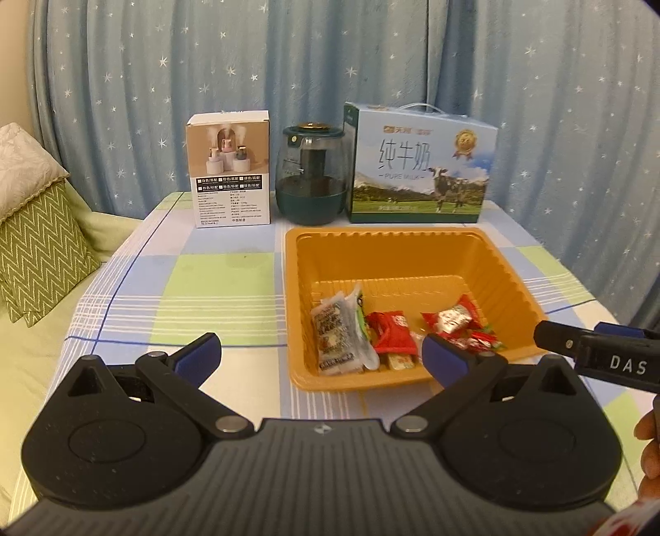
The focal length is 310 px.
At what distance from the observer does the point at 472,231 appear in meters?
0.40

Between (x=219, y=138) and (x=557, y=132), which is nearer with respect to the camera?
(x=219, y=138)

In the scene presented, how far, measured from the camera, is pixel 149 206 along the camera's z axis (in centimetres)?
103.5

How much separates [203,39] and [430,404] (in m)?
0.94

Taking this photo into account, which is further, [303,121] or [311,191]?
[303,121]

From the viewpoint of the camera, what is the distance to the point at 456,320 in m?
0.32

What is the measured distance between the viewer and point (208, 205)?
1.630 feet

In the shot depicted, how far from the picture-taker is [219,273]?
1.356 ft

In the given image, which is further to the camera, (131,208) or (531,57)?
(131,208)

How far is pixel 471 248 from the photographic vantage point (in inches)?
15.66

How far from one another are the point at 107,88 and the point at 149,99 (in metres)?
0.25

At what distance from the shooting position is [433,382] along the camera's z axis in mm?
284

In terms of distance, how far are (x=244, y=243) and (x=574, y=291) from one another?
0.57 meters

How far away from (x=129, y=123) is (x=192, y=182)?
2.291 ft

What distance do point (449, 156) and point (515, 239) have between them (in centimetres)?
22.2

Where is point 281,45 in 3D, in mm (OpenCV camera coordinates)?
(-104, -548, 637)

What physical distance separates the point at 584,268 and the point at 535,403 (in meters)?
1.21

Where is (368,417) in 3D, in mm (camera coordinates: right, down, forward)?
(43, 143, 255)

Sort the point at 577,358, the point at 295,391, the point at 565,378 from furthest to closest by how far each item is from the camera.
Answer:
the point at 295,391, the point at 577,358, the point at 565,378

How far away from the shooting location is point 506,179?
705 mm

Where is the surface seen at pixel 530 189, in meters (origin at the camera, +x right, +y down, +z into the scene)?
(0.579, -0.199, 0.698)

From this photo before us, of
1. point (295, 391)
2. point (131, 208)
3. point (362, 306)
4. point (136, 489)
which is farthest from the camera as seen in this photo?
point (131, 208)

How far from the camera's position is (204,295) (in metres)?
0.37
